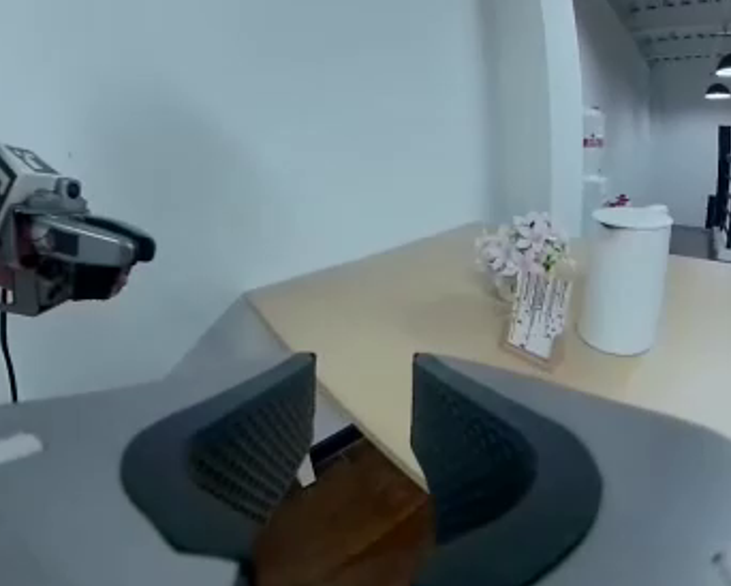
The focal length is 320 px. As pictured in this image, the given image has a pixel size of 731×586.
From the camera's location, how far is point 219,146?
0.661m

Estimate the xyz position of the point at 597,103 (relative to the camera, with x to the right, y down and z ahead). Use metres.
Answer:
(2.002, -1.465, 2.053)

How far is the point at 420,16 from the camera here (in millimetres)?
830

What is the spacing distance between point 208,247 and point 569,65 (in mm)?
1657

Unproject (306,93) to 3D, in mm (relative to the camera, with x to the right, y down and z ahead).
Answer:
(-159, -518, 728)

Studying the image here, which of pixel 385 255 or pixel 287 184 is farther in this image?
pixel 385 255

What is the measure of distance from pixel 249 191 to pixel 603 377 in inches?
32.09

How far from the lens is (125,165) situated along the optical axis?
56.3cm

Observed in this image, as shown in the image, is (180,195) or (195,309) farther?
(195,309)

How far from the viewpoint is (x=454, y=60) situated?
0.972 meters

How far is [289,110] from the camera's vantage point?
28.35 inches

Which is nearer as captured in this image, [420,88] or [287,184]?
[287,184]

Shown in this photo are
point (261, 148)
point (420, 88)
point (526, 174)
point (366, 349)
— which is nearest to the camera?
point (366, 349)

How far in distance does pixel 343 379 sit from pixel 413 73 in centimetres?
94.5

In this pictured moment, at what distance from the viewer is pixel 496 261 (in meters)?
0.644

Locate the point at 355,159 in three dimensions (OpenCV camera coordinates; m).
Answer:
(-0.028, -0.384, 0.877)

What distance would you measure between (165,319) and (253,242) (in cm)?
28.8

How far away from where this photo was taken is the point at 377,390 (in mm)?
513

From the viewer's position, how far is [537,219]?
1.960ft

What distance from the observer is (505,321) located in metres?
0.641

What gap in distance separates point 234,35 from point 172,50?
156 mm

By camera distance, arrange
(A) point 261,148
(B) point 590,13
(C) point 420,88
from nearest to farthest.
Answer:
(A) point 261,148
(C) point 420,88
(B) point 590,13

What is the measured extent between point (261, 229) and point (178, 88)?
39.9 centimetres
